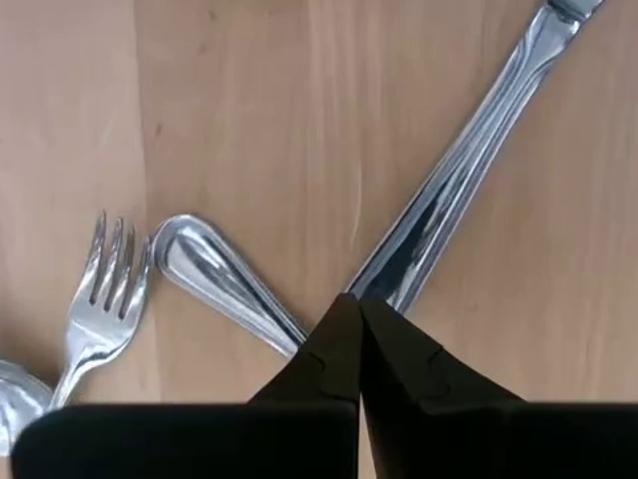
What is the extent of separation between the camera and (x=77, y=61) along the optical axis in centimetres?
12.0

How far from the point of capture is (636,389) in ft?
0.434

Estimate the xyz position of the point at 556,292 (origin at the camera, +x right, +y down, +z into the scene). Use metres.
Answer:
(0.070, 0.016, 0.126)

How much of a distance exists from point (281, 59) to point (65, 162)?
0.230 feet

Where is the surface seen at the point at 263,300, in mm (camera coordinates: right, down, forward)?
(-16, 18, 128)

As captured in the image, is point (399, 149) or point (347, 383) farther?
point (399, 149)

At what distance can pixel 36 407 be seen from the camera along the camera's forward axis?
13.3 cm

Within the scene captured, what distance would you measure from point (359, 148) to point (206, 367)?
0.272 ft

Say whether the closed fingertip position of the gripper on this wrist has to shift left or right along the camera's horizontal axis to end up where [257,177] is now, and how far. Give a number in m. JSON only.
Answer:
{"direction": "left", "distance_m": 0.029}

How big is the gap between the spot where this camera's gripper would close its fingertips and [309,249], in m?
0.029

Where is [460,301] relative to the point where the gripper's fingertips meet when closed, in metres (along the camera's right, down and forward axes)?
(0.032, -0.002, 0.019)

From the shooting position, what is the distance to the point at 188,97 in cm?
12.1

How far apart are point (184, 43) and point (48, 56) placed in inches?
1.54

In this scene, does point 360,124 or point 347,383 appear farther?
point 360,124

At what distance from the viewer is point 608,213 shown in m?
0.120

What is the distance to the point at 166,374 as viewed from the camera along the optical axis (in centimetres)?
13.9

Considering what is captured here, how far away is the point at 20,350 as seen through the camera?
0.463 feet

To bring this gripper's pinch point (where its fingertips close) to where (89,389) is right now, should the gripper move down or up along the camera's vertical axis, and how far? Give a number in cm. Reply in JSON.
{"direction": "down", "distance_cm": 2.9}

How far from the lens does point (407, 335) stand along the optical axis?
81 mm

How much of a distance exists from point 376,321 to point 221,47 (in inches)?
3.31

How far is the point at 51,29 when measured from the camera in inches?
4.67

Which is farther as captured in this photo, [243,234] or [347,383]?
[243,234]

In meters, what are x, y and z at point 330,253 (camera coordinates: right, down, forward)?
(0.003, 0.004, 0.128)

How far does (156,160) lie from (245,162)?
26mm

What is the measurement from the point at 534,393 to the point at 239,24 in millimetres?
140
